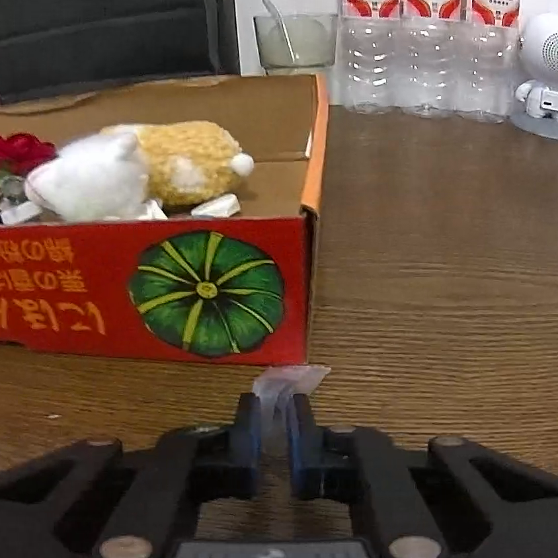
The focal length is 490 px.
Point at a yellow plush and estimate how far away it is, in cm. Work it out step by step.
Location: (196, 162)
Opposite edges: (177, 123), (181, 206)
Size in the image = √((181 - 177)² + (206 - 123)²) = 83 px
True size ≈ 5.3 cm
Depth = focal length × true size / size in the image = 490 × 5.3 / 83 = 31.3 cm
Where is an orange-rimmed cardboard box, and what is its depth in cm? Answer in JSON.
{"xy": [185, 287], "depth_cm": 18.1}
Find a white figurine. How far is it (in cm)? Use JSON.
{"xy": [556, 55], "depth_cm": 40.1}
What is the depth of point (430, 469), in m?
0.08
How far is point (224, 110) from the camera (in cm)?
36.2
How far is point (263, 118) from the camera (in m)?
0.36
